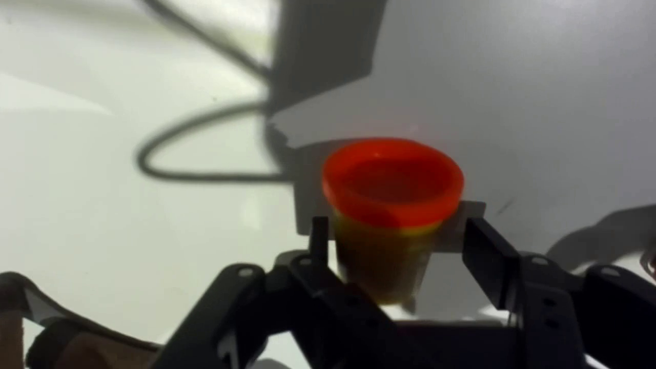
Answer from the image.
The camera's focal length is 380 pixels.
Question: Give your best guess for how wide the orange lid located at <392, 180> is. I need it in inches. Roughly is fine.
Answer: 2 inches, roughly.

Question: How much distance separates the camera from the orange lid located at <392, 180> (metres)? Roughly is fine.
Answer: Roughly 0.15 metres from the viewpoint.

